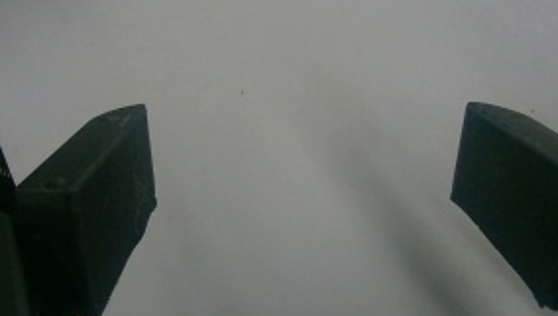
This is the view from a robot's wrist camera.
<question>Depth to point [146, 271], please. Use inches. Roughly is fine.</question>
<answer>7 in</answer>
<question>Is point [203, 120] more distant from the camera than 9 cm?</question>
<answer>yes</answer>
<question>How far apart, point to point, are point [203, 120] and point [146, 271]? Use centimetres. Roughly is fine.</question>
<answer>7 cm</answer>
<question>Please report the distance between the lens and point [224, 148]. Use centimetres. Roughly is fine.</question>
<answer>18 cm</answer>
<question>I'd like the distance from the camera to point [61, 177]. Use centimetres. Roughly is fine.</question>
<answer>7 cm</answer>
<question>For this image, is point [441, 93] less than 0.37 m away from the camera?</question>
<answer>yes</answer>
